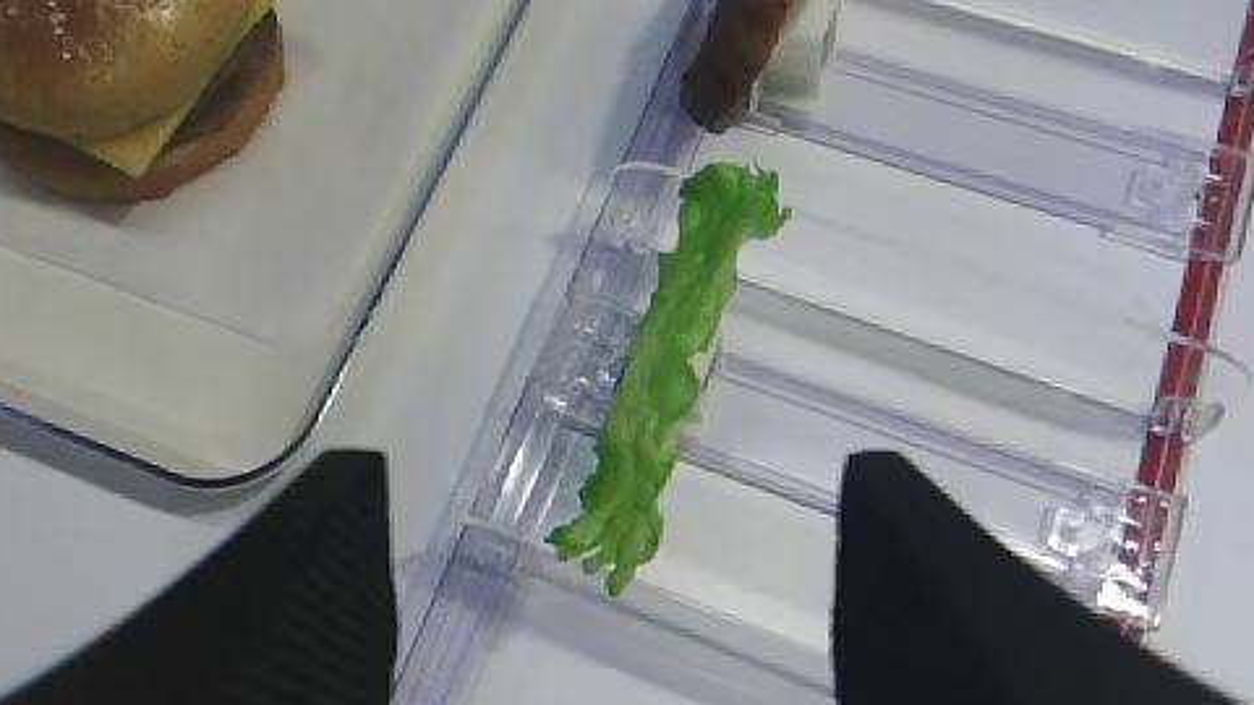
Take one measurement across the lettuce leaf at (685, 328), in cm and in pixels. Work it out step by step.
Actual span ≈ 10.3 cm
Endpoints: (589, 571), (750, 166)
Span in the image = √((750 − 589)² + (571 − 166)²) = 436 px
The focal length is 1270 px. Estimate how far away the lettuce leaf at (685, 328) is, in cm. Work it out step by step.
Depth = focal length × actual span / span in the image = 1270 × 10.3 / 436 = 30.0 cm
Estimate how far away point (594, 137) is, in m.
0.414
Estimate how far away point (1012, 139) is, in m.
0.406
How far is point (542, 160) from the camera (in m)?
0.411
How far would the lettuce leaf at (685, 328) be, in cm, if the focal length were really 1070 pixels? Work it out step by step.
Depth = focal length × actual span / span in the image = 1070 × 10.3 / 436 = 25.3 cm
